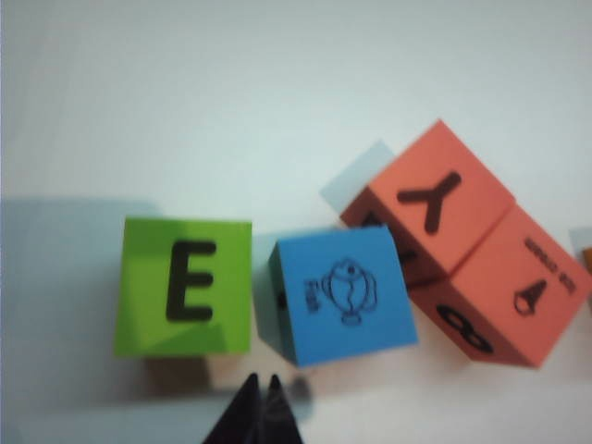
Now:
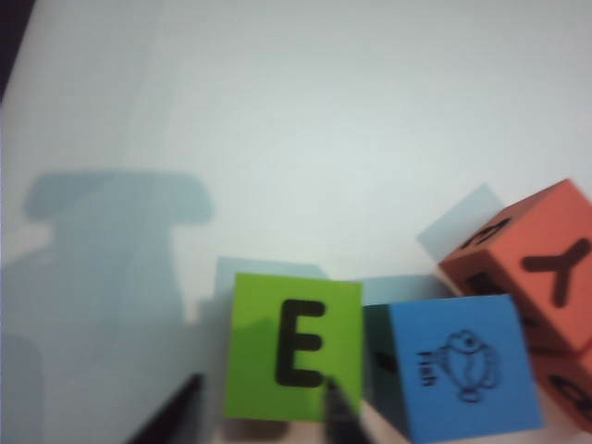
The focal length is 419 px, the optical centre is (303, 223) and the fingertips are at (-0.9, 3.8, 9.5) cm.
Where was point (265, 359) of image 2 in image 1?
[157, 298]
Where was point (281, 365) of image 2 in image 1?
[171, 303]
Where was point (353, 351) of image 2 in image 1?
[243, 285]
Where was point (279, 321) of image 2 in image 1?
[170, 262]
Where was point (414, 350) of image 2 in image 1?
[301, 280]
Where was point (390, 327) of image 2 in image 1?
[280, 262]
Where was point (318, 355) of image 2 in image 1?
[209, 292]
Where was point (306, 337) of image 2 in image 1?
[198, 276]
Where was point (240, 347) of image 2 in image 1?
[131, 289]
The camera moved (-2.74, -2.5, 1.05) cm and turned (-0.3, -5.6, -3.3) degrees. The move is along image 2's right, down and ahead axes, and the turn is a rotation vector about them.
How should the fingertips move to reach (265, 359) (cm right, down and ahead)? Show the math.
Same point in image 1: (157, 298)
Lens distortion: small
With the camera's turn undone = (157, 298) rotated by (0.3, 5.6, 3.3) degrees = (198, 286)
Parallax in y = 286 - 359 = -73 px
Pixels from centre = 286 - 223 = 63 px
Depth = (focal length · move down - pixels from centre · move ahead) / parallax = (419 · (-2.5) - 63 · 1.05) / (-73) = (-1047.5 - 66.15) / (-73) = -1113.65 / (-73) = 15.3 cm
Right of the camera = (x - centre x) · depth / focal length = (265 - 303) · 15.3 / 419 = -1.4 cm
Down from the camera = (y - centre y) · depth / focal length = (359 - 223) · 15.3 / 419 = 5.0 cm
From the fingertips = (right, down, depth) - fingertips = (-1.4, 5.0, 15.3) - (-0.9, 3.8, 9.5) = (-0.5, 1.2, 5.8) cm
Between the fingers? no
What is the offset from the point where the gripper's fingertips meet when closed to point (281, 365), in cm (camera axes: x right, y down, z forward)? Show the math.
Same point in image 1: (171, 303)
Lens distortion: small
With the camera's turn undone = (171, 303) rotated by (0.3, 5.6, 3.3) degrees = (211, 292)
Parallax in y = 292 - 365 = -73 px
Pixels from centre = 292 - 223 = 69 px
Depth = (focal length · move down - pixels from centre · move ahead) / parallax = (419 · (-2.5) - 69 · 1.05) / (-73) = (-1047.5 - 72.45) / (-73) = -1119.95 / (-73) = 15.3 cm
Right of the camera = (x - centre x) · depth / focal length = (281 - 303) · 15.3 / 419 = -0.8 cm
Down from the camera = (y - centre y) · depth / focal length = (365 - 223) · 15.3 / 419 = 5.2 cm
From the fingertips = (right, down, depth) - fingertips = (-0.8, 5.2, 15.3) - (-0.9, 3.8, 9.5) = (0.1, 1.4, 5.8) cm
Between the fingers? no
